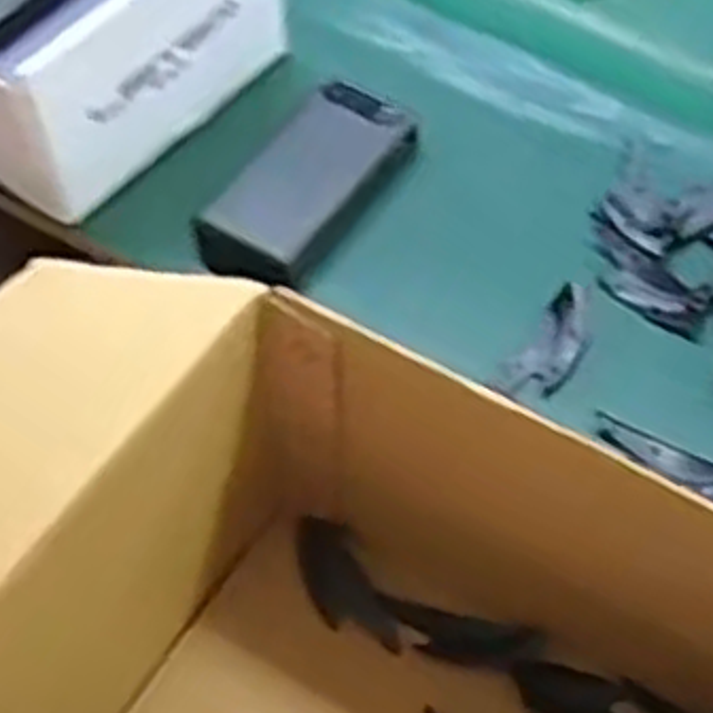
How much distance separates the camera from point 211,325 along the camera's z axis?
659 millimetres

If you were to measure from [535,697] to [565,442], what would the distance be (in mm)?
203

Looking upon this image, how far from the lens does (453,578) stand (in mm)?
770

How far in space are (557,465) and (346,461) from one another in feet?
0.510

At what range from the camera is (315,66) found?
958 mm

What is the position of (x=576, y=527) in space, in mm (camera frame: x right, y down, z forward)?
(113, 87, 655)

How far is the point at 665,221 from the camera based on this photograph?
0.814m

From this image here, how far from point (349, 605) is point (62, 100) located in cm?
33.3

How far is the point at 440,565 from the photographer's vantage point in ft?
2.517

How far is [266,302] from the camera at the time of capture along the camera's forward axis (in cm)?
63.9

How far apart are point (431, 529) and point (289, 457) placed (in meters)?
0.095

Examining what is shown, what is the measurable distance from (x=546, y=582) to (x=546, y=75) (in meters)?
0.381

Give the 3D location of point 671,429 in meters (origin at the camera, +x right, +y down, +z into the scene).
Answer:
(0.182, 0.042, 0.736)

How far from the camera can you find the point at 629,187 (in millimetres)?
852

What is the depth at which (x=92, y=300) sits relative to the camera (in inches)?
27.76

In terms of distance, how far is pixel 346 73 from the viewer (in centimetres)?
96.0

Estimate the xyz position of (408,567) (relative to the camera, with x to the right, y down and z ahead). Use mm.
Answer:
(32, 130, 794)

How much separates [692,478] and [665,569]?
0.289 ft
